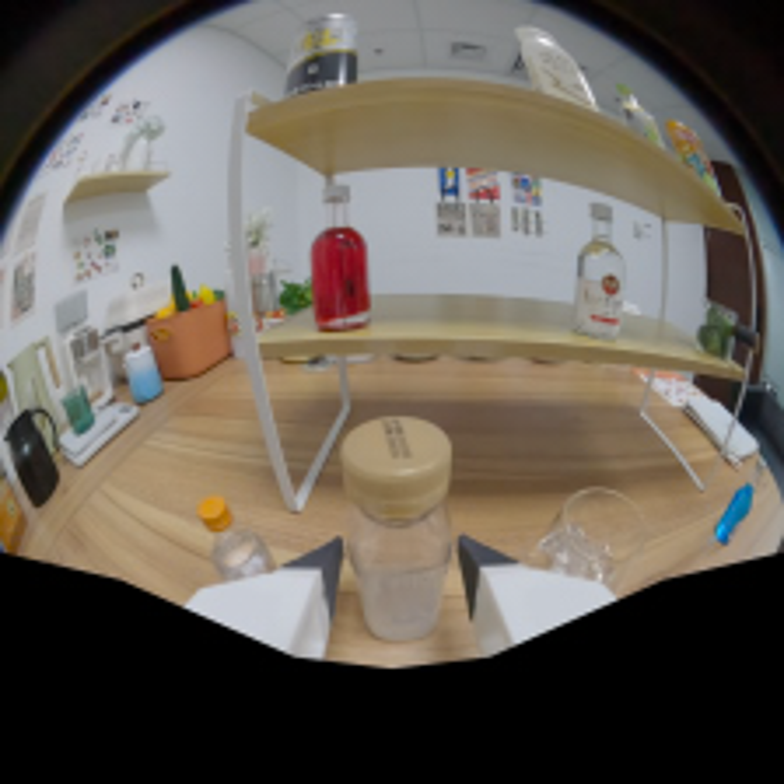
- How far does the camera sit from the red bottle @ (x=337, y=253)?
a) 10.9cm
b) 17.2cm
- b
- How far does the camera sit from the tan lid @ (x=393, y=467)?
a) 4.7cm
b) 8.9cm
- b
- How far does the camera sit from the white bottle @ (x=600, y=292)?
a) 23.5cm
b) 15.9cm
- b
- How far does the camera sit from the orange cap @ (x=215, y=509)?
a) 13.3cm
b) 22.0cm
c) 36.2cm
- a
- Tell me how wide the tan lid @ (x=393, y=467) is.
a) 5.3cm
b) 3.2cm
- b
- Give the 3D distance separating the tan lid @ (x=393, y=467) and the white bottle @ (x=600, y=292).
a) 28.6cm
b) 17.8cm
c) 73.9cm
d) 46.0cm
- b
